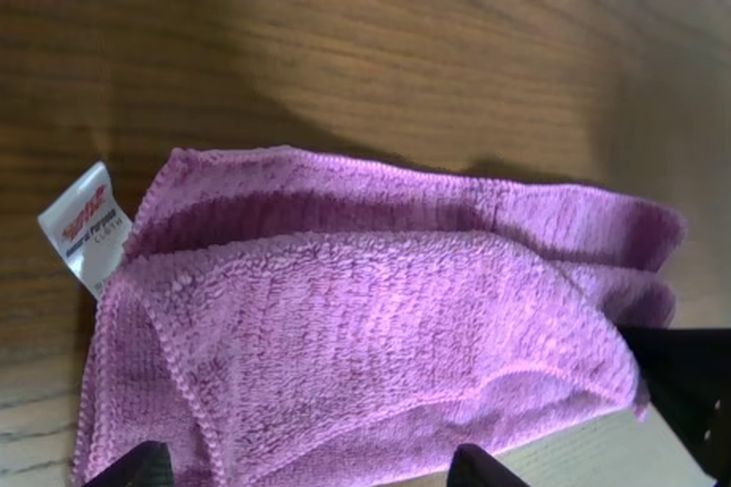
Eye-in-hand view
Input: Does the white tag at column 84, row 222 need a bigger clear spot on the shelf than the purple cloth at column 359, row 308 before the robot sets it down?
A. no
B. yes
Output: A. no
Input: If both were equally far from the lens, would the white tag at column 84, row 222 block more of the view behind it than the purple cloth at column 359, row 308?
A. no
B. yes
Output: A. no
Input: Which half, top or bottom, does the white tag at column 84, row 222 occupy after the frame is given a three-quarter turn clockwise?
A. bottom
B. top
Output: A. bottom
